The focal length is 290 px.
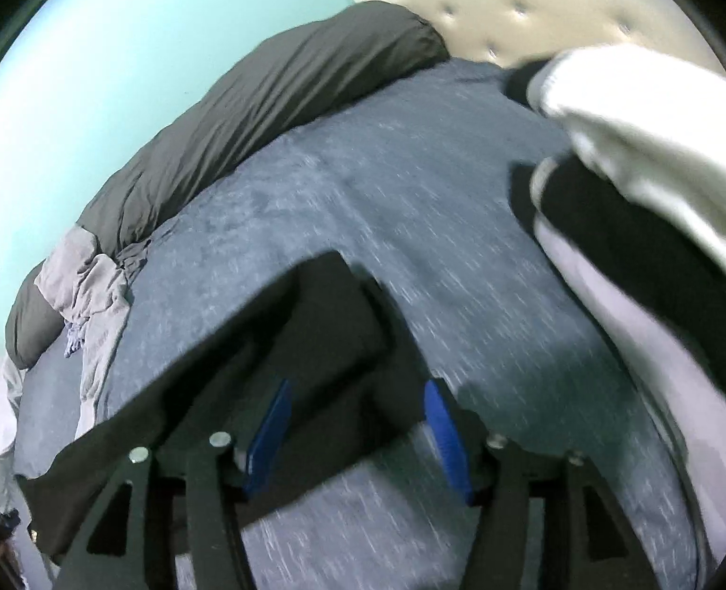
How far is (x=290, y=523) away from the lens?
13.8 cm

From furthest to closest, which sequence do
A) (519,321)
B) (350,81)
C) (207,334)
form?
(350,81) > (207,334) > (519,321)

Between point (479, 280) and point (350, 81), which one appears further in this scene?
point (350, 81)

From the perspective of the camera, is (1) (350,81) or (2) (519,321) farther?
(1) (350,81)

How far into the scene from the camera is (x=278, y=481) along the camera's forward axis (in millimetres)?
147

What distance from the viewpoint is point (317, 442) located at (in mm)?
157

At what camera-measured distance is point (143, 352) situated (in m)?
0.294

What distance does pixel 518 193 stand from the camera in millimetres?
169

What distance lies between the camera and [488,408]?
0.463ft

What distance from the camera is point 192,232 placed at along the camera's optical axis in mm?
432

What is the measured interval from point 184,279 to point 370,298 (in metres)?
0.290

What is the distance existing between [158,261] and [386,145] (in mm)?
437

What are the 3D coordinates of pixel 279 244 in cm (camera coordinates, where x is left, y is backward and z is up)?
(9.1, -30.7, 5.6)

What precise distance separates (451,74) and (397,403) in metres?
0.578

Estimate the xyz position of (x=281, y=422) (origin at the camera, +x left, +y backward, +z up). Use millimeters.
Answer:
(30, -94, -46)

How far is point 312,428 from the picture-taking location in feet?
0.533

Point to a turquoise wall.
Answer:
(99,70)

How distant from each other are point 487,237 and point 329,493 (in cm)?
21.2
